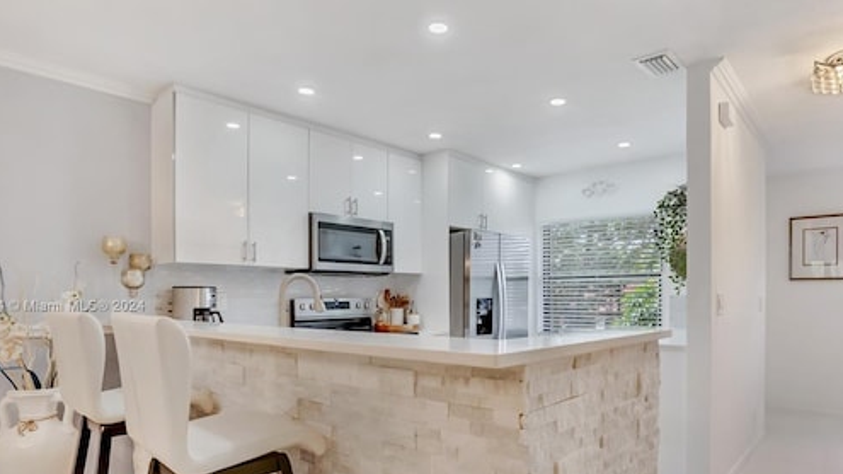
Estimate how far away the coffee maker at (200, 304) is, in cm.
325.2
